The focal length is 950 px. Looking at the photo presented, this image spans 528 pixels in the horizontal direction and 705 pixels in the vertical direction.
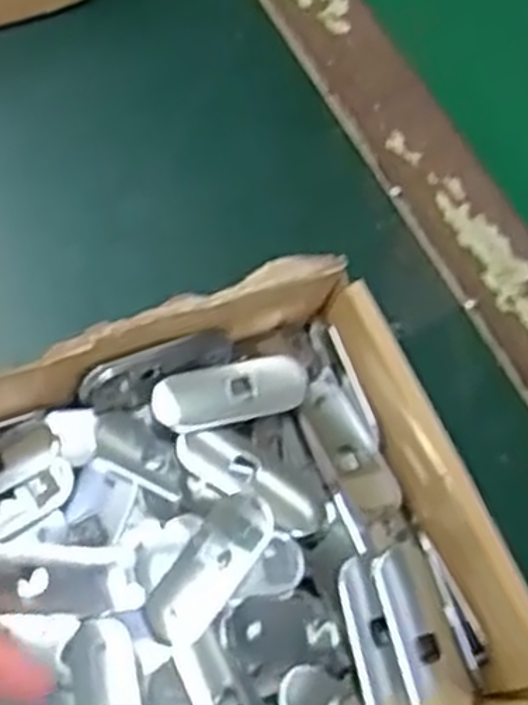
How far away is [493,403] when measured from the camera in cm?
36.6

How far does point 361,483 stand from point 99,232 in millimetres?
134

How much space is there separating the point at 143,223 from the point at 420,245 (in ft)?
0.357

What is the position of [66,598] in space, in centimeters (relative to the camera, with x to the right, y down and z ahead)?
(-6.1, 7.4, 29.4)

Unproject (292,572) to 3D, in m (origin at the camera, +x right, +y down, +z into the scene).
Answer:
(0.007, 0.065, 0.301)

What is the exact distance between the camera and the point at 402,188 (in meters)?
0.386

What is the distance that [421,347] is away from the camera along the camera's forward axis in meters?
0.365

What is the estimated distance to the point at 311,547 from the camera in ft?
1.012

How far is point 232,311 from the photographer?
30.6cm

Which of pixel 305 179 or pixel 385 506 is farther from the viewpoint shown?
pixel 305 179

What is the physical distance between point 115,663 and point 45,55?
0.237 meters

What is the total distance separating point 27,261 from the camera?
0.348 m

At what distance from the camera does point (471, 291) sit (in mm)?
379

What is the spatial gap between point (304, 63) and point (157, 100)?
66 mm

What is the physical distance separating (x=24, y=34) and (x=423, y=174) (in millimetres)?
176

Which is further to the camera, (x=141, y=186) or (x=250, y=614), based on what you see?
(x=141, y=186)

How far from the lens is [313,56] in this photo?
402 millimetres

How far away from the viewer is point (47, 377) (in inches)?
11.31

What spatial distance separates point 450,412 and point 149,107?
0.166 meters

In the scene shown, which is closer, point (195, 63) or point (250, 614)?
point (250, 614)

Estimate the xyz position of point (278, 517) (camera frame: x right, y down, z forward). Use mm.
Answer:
(3, 50, 306)
